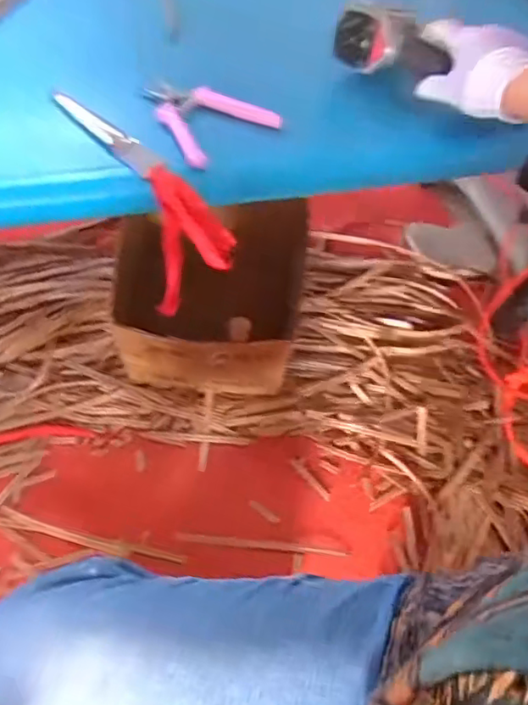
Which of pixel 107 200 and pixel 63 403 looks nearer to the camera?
pixel 107 200

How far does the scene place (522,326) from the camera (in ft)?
3.70

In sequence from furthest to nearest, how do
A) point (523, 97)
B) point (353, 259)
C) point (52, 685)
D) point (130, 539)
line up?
1. point (353, 259)
2. point (130, 539)
3. point (523, 97)
4. point (52, 685)

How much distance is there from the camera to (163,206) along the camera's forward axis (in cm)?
59.6

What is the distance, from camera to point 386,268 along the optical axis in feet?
3.91

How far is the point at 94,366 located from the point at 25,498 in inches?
10.23

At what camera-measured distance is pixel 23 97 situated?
25.03 inches

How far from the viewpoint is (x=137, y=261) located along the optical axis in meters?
0.80

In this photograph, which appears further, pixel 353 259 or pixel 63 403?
pixel 353 259

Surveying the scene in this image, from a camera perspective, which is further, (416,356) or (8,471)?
(416,356)

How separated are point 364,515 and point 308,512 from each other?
9.5 cm

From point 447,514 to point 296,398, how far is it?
316 millimetres

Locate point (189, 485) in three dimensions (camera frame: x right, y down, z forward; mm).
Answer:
(-123, 220, 946)

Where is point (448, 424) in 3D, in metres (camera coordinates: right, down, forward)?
(0.322, 0.128, 1.021)

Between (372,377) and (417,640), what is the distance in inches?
27.86

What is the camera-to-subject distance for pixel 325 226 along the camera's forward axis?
1.31 m

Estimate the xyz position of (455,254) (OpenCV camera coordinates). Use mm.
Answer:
(407, -205, 1273)

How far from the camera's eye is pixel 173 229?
61.6 cm

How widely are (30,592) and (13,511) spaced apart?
0.53m

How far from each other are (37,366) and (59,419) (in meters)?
0.11

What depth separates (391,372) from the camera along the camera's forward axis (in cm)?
107.2

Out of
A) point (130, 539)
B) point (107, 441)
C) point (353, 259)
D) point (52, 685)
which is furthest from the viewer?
point (353, 259)

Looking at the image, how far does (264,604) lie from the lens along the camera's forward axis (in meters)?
0.40
